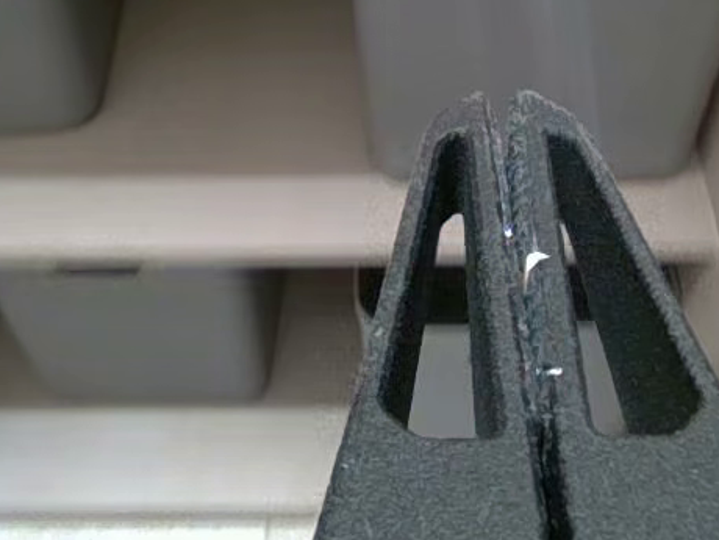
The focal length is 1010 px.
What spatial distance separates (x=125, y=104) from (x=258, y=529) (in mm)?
474

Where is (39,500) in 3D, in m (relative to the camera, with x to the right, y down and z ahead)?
(-0.312, 0.222, 1.056)

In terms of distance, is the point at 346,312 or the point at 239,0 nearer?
the point at 239,0

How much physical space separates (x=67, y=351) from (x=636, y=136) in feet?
1.943

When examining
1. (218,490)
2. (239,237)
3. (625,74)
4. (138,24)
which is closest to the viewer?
(625,74)

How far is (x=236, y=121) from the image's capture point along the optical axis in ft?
2.596

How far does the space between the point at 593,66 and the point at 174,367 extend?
1.836ft

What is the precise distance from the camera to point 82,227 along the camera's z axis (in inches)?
29.03

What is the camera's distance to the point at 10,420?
1.105 m

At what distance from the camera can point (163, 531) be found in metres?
1.071

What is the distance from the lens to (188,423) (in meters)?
1.095

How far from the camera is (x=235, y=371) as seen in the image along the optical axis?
1045mm

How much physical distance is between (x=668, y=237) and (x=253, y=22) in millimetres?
385

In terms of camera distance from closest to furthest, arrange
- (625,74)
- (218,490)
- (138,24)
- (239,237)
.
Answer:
(625,74)
(239,237)
(138,24)
(218,490)

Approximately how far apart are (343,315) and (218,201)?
43.2 cm

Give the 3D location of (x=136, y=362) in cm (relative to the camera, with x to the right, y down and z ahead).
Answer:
(-21.6, 8.6, 102.8)

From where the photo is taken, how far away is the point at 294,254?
0.724 meters

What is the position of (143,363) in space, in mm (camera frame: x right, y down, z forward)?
(-211, 88, 1034)

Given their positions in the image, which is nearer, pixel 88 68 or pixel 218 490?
pixel 88 68

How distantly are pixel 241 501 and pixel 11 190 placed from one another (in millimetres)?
427

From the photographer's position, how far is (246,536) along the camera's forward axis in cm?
106.6

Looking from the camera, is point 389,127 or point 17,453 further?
point 17,453

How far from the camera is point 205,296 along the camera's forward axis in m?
0.927
